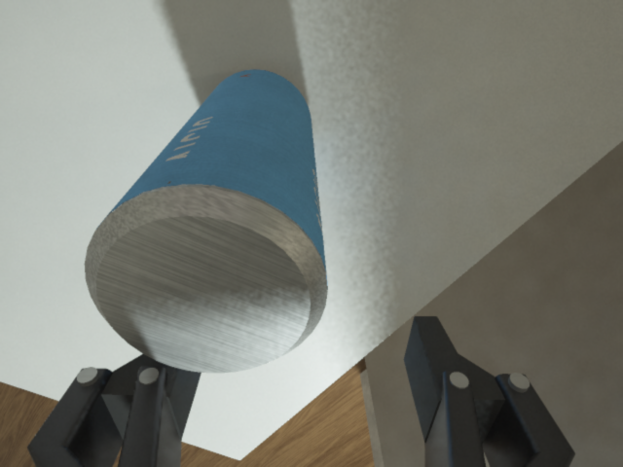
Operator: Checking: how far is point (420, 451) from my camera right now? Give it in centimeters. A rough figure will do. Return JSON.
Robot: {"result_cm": 47}
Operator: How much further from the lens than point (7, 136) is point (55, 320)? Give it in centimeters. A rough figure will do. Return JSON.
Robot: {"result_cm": 7}
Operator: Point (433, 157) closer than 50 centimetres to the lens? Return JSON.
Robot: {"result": true}
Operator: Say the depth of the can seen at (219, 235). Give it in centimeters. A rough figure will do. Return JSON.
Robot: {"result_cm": 7}
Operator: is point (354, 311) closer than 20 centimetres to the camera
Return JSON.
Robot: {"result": false}
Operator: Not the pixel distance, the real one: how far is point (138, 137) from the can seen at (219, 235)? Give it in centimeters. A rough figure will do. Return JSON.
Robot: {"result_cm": 15}
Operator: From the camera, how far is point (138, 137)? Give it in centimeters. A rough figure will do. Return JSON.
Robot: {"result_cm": 20}
